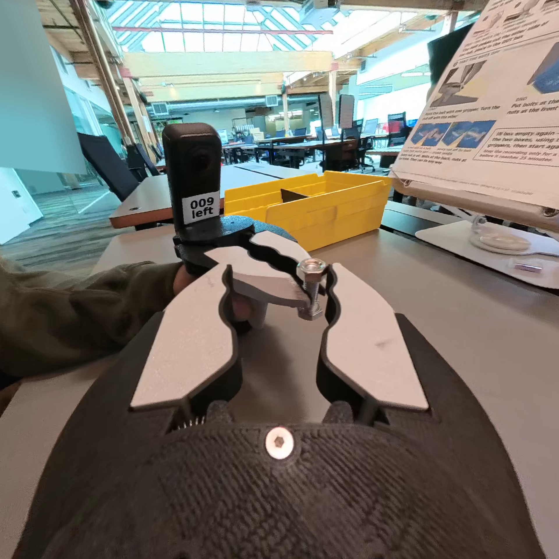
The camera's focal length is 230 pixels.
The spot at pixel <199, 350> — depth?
7.5cm
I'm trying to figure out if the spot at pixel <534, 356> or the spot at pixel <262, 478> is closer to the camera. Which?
the spot at pixel <262, 478>
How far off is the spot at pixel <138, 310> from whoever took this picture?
25.2cm
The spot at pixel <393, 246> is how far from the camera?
42.9cm
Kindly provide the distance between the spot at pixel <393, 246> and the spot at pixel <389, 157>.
200.9cm
